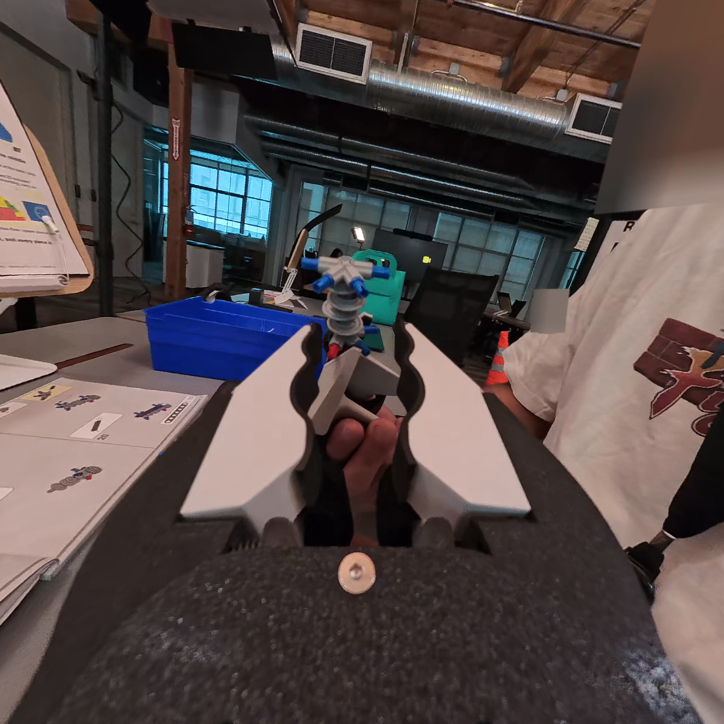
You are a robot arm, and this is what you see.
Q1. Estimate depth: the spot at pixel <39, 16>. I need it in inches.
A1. About 120.9in from the camera.

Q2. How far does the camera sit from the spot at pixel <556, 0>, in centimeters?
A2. The camera is 246.3cm from the spot at pixel <556, 0>.

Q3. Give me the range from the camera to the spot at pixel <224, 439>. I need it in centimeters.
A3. 7.9cm, roughly.

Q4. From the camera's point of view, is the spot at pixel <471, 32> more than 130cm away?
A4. Yes

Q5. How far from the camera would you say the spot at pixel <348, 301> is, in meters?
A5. It's 0.147m away.

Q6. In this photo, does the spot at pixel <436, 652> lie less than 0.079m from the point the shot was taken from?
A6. Yes

